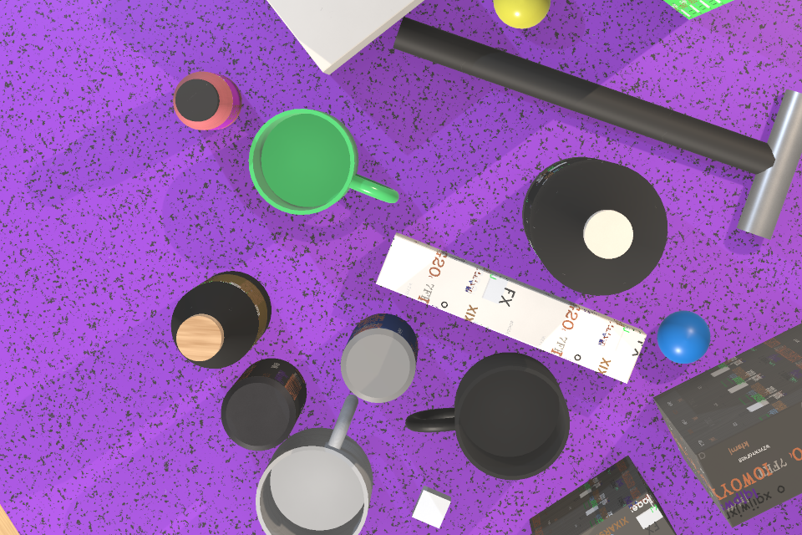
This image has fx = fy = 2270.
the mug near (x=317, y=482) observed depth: 173 cm
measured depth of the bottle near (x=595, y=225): 141 cm
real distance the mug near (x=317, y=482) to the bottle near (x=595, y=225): 42 cm
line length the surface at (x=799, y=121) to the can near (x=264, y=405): 45 cm
